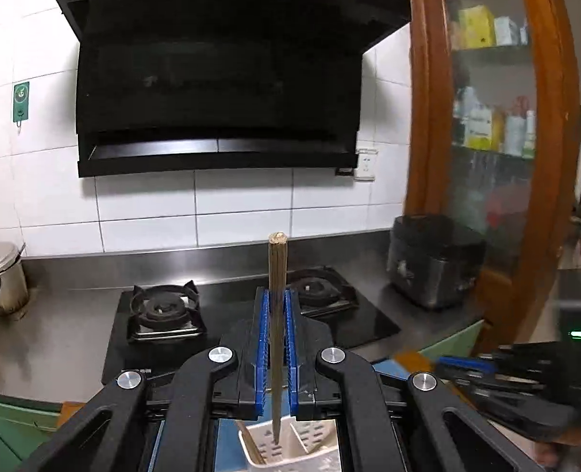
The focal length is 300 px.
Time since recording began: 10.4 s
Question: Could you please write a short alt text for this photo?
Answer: A robot gripper's view of a kitchen with a gas stove, a black range hood and a wooden cabinet with glass.

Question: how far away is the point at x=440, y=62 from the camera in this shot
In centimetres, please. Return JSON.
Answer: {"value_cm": 90.6}

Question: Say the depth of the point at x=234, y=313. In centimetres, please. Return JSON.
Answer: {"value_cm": 80.6}

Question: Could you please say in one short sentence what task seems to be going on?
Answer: The gripper seems to be moving a bundle of thin sticks into or out of a white container.

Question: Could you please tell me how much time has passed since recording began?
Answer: 10.4 seconds have passed since recording began.

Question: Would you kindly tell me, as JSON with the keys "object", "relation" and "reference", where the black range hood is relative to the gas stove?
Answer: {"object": "black range hood", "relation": "above", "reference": "gas stove"}

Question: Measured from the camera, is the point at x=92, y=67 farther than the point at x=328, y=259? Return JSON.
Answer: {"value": false}

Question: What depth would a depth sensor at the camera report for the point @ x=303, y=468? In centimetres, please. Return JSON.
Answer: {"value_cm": 26.8}

